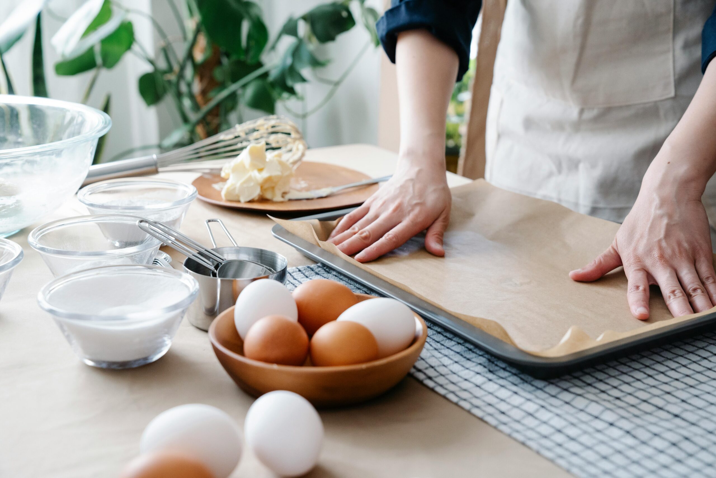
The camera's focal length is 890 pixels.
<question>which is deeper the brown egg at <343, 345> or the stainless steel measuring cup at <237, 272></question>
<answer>the stainless steel measuring cup</answer>
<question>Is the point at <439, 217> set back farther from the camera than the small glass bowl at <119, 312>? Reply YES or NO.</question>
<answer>YES</answer>
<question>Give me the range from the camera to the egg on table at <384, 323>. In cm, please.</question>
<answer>around 60.6 centimetres</answer>
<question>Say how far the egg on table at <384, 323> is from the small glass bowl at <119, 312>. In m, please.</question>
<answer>around 0.188 metres</answer>
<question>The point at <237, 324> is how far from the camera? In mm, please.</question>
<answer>around 624 millimetres</answer>
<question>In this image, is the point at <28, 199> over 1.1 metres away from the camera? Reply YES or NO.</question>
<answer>NO</answer>
